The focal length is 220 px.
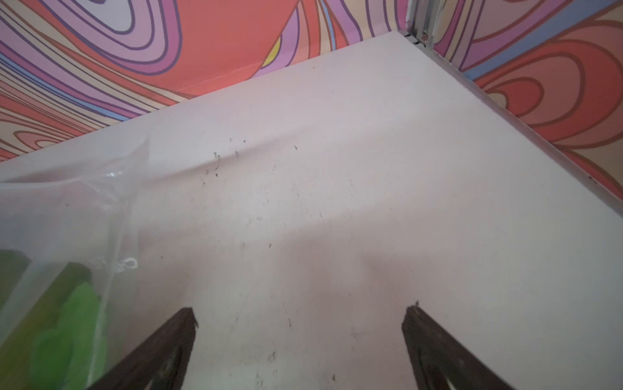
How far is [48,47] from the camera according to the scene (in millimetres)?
323

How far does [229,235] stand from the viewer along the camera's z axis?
20.6 centimetres

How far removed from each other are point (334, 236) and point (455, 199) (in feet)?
0.340

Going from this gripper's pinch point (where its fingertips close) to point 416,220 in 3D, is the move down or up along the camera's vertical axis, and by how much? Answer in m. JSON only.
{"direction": "up", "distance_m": 0.030}

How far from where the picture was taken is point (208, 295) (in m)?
0.179

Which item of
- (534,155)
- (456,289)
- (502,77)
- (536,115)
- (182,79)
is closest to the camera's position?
(456,289)

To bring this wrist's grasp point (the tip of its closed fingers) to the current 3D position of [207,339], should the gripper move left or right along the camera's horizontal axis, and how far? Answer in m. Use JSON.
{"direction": "left", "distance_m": 0.066}

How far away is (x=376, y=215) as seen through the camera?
0.186 metres

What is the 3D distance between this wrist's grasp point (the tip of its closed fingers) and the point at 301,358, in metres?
0.071

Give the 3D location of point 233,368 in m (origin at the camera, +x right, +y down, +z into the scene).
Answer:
(-0.044, 0.111, 0.148)

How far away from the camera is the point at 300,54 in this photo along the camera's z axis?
38.8 cm

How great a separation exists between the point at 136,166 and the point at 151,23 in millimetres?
204

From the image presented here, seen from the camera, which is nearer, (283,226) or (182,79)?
(283,226)

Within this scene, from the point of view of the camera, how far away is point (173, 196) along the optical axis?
25.1cm

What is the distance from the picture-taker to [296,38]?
0.369 meters

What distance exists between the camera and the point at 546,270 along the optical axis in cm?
14.1

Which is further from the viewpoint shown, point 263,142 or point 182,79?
point 182,79

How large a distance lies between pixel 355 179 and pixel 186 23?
13.52 inches

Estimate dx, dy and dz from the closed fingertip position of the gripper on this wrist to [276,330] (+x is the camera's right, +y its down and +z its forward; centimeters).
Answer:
(-1.5, 4.0, 6.1)

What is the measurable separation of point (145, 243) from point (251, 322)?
0.465ft

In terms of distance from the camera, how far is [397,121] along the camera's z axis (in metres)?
0.242

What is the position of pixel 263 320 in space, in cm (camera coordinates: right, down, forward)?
(-2.6, 8.7, 16.1)

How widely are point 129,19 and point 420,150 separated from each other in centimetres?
42.8

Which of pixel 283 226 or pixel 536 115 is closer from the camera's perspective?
pixel 283 226

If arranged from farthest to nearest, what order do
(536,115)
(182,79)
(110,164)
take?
(182,79) > (110,164) > (536,115)

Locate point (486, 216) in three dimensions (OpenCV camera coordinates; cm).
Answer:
(14.4, 1.6, 16.7)

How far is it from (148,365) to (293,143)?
22.1 centimetres
